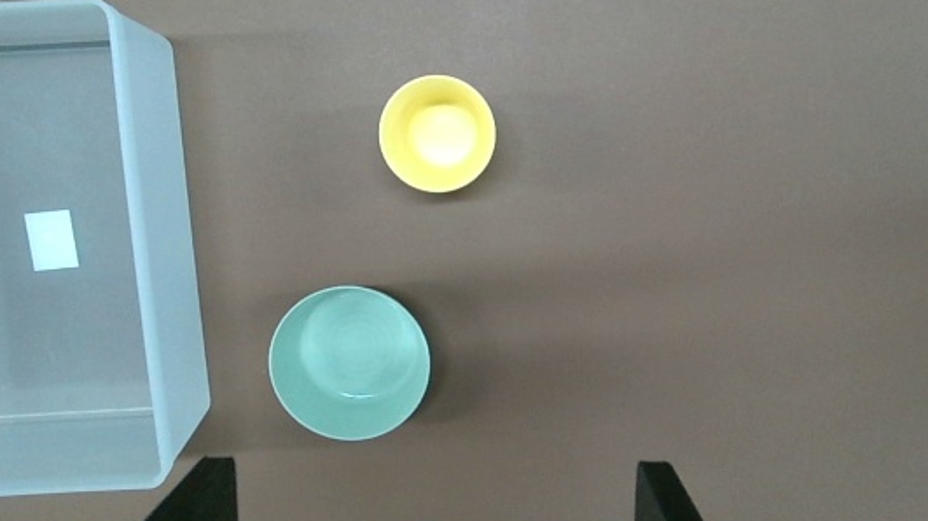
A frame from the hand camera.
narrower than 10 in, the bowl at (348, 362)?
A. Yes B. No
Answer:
A
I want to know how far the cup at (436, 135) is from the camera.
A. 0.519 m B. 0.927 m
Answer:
A
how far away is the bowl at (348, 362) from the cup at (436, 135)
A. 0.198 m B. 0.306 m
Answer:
A
